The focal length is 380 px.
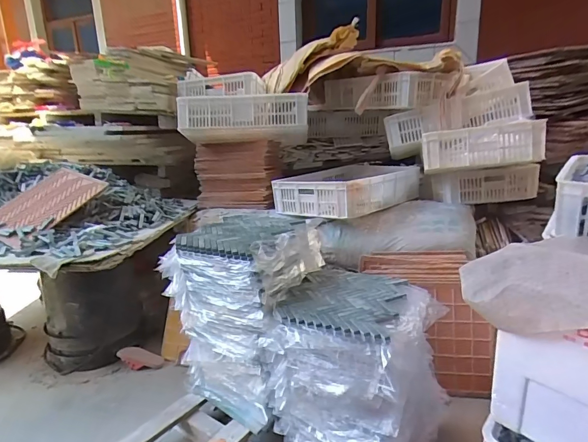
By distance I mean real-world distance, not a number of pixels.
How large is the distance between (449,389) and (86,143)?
1.516m

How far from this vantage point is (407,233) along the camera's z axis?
4.329ft

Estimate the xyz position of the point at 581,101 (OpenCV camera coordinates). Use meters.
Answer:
(1.207, -0.504, 1.604)

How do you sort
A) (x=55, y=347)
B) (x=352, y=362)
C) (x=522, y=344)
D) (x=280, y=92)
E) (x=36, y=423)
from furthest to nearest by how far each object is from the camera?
(x=280, y=92)
(x=55, y=347)
(x=36, y=423)
(x=352, y=362)
(x=522, y=344)

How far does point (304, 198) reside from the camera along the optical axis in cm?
138.7

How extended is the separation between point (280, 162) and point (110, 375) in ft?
3.278

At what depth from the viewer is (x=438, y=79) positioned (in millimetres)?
1565

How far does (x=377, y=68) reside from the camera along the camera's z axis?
5.100 feet

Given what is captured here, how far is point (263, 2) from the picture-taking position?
6.450 ft

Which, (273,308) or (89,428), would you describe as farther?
(89,428)

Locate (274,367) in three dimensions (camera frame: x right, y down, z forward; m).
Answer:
(-0.041, 0.318, 0.825)

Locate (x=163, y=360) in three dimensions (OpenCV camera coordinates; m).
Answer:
(-0.419, 0.448, 1.224)

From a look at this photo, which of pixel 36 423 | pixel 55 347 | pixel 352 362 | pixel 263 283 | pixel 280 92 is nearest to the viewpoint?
pixel 352 362

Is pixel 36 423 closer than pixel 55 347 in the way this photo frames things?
Yes

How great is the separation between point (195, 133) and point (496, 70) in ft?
3.906

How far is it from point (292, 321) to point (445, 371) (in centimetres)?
54.6

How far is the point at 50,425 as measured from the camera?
101.6 cm

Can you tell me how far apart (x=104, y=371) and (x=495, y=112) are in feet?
5.388

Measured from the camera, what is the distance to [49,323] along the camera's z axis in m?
1.192

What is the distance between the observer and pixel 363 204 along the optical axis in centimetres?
141.5

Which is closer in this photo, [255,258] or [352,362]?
[352,362]

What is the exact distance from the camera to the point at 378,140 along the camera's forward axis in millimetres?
2038

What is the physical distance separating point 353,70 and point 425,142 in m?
0.462
